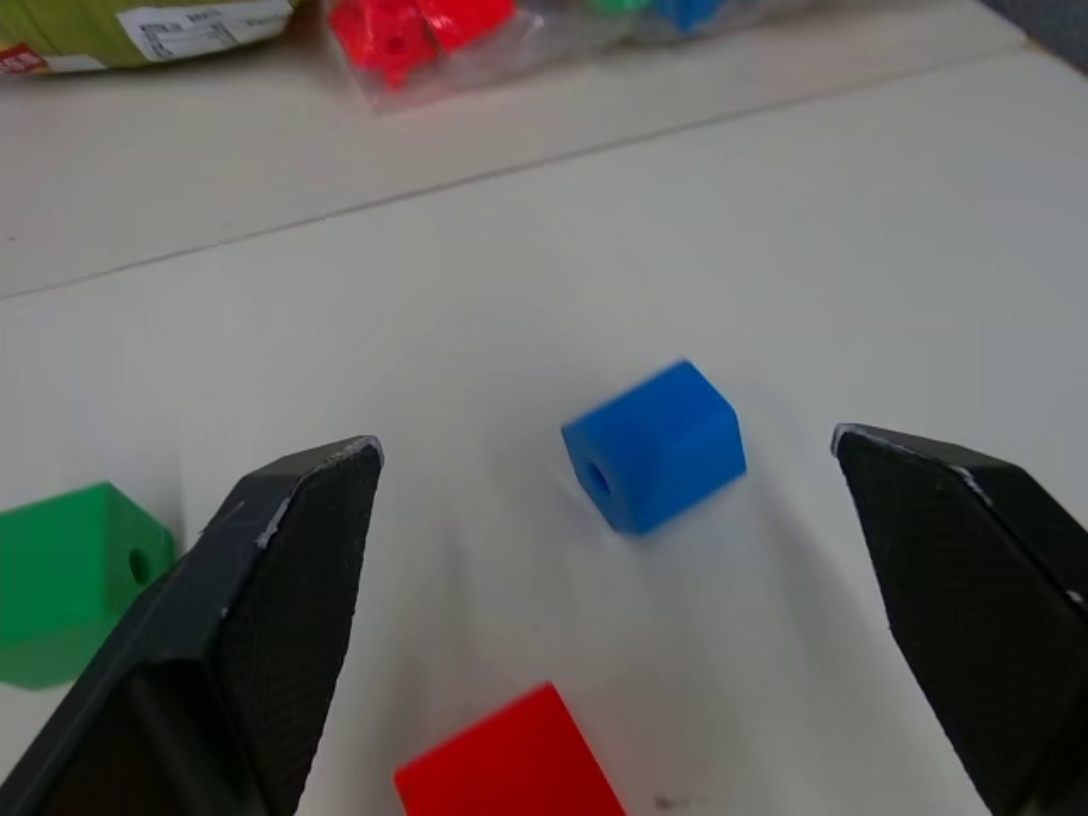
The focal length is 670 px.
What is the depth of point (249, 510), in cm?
7.0
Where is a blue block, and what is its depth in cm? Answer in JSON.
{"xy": [655, 446], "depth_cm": 13.4}
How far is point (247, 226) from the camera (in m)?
0.217
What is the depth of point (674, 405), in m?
0.139
